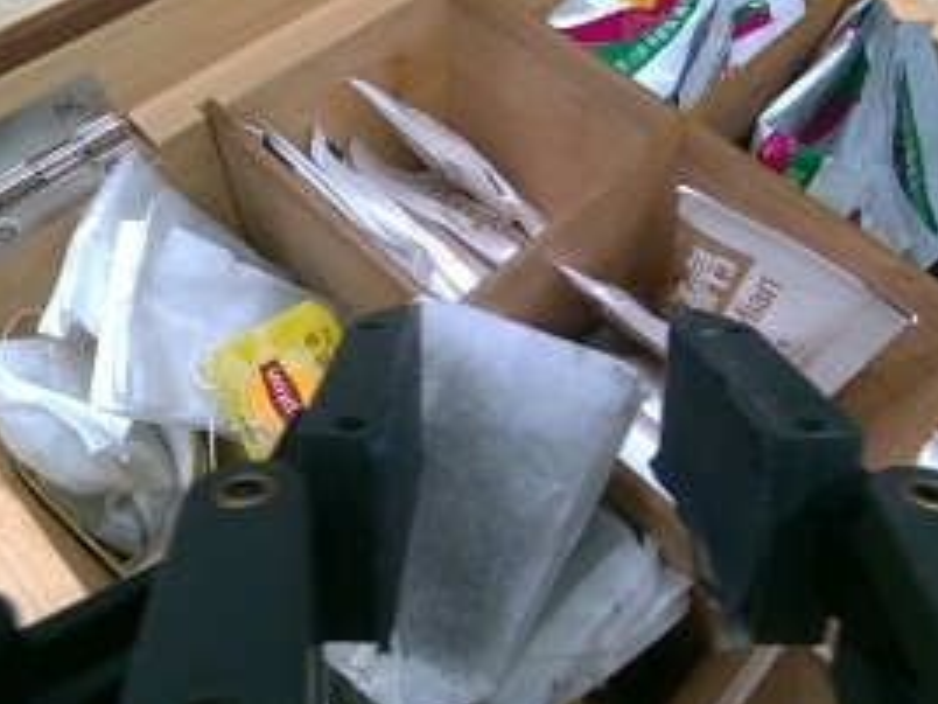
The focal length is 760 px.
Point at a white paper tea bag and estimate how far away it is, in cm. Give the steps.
Location: (512, 474)
Edges: (481, 698), (532, 330)
Size in pixels = sqrt((532 - 481)^2 + (698 - 330)^2) = 372 px
Actual size: about 5.0 cm
Depth = focal length * actual size / size in pixels = 760 * 5.0 / 372 = 10.2 cm
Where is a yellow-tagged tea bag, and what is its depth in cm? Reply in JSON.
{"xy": [274, 376], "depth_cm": 13.8}
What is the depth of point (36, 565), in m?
0.107
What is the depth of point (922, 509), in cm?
6.5
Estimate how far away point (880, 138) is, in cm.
15.9
